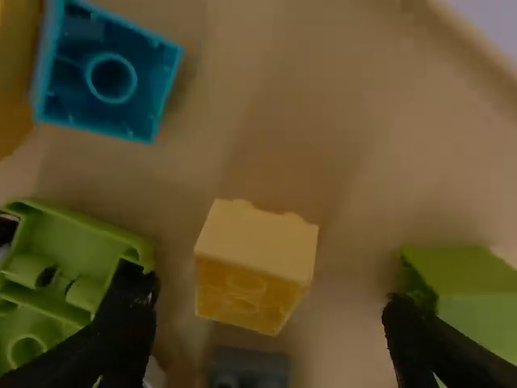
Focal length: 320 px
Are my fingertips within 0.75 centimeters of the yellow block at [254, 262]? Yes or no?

no

